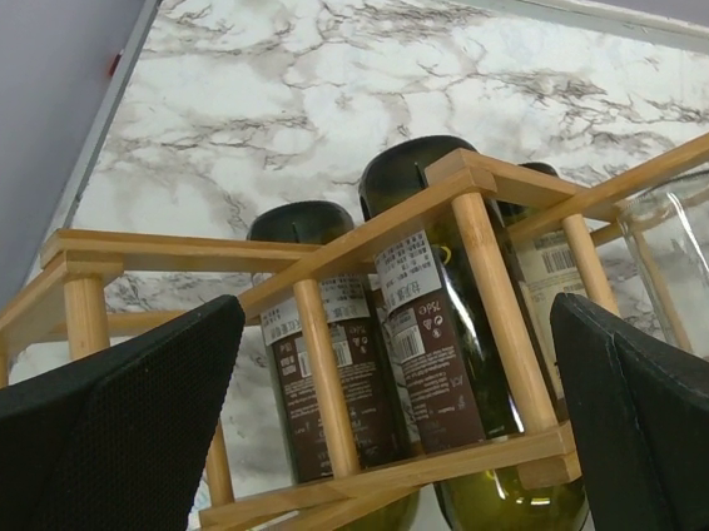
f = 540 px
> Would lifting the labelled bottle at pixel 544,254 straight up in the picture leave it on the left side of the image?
No.
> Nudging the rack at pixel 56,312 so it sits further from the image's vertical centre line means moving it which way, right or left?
Left.
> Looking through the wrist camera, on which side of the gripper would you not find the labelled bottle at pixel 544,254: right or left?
Left.
